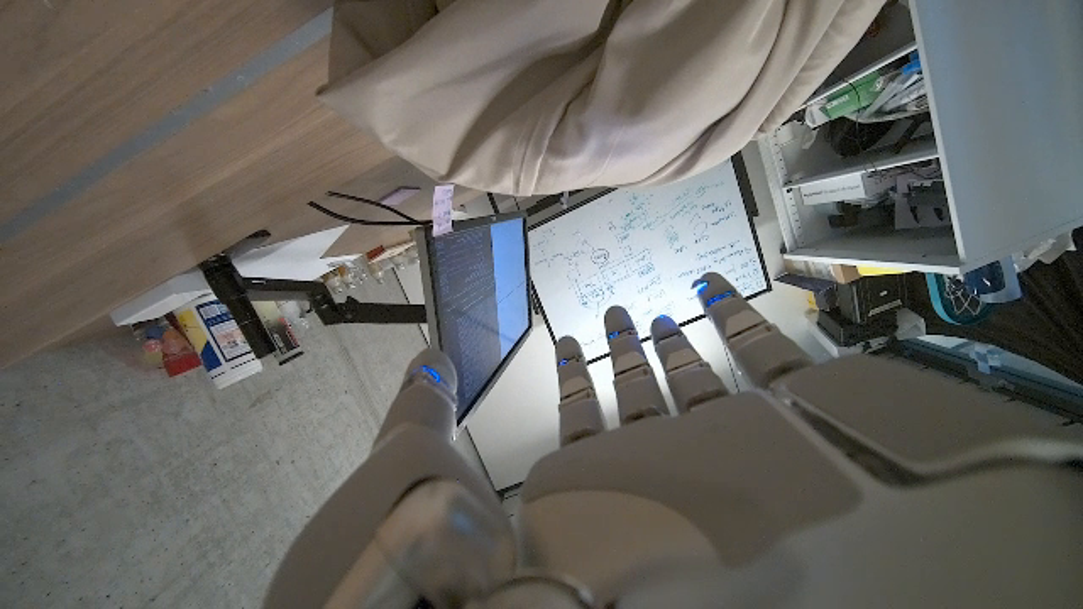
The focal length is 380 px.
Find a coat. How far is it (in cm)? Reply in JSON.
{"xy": [626, 85], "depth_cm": 18.8}
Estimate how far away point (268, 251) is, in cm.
79.6
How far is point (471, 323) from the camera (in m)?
0.794
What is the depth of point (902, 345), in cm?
223.9
